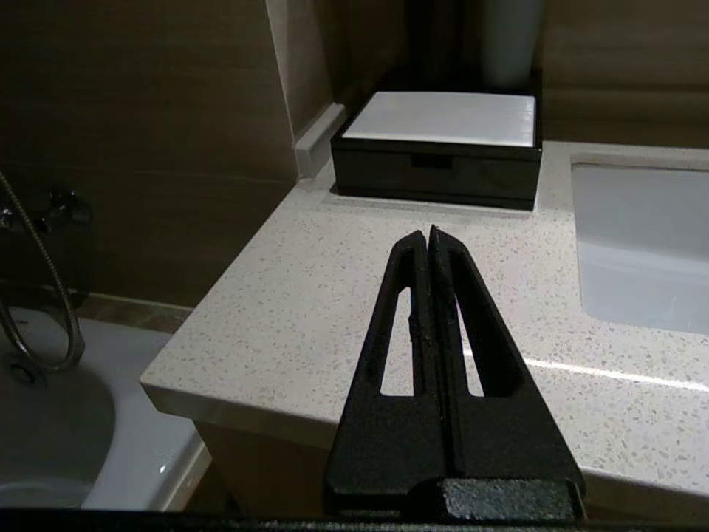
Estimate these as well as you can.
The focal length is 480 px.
How much farther into the scene does the point at (587, 179) lie than the point at (337, 378)? Tell me briefly.
Around 24.0 centimeters, I think.
Tell me how far into the scene the point at (331, 335) sits, measured from the camera. Tell me briefly.
About 38.1 centimeters from the camera.
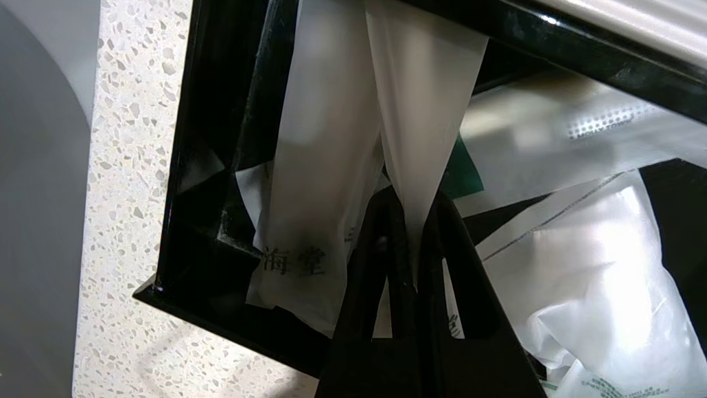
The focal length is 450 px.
How much farther into the scene does the box at (208, 176) lie than the point at (558, 32)? Tell me briefly.
Around 7.4 centimeters, I think.
Tell me how far into the scene the point at (138, 110) sits, measured from the camera. Tell me briefly.
About 19.0 centimeters from the camera.
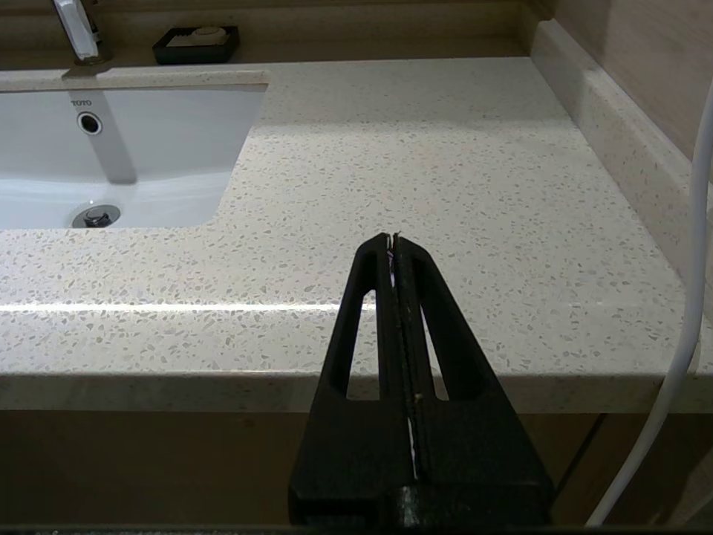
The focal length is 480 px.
How much farther into the scene does the point at (452, 71) lie than the point at (278, 160)? Tell me briefly.
Around 11.8 centimeters, I think.
Tell me how far into the scene the point at (486, 114) sits, measured from the camera. Tell me briefly.
About 43.5 centimeters from the camera.
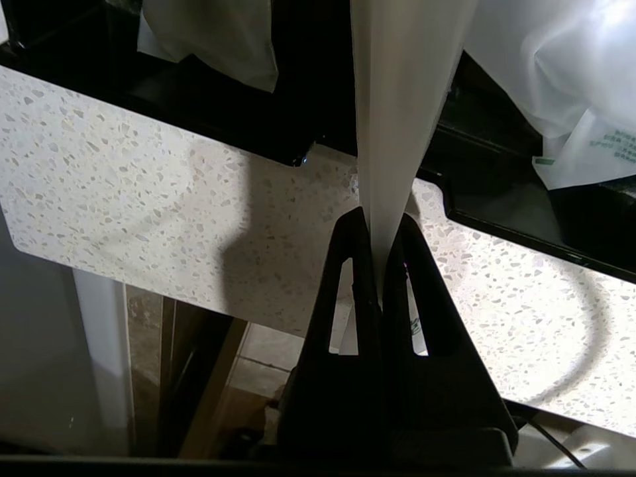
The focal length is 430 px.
How much farther into the scene does the point at (71, 419) lie than the point at (507, 334)? Tell me briefly.
Around 93.0 centimeters, I think.
Tell me how far into the scene the point at (607, 322) sits, measured from the camera. Tell me briefly.
About 21.2 centimeters from the camera.
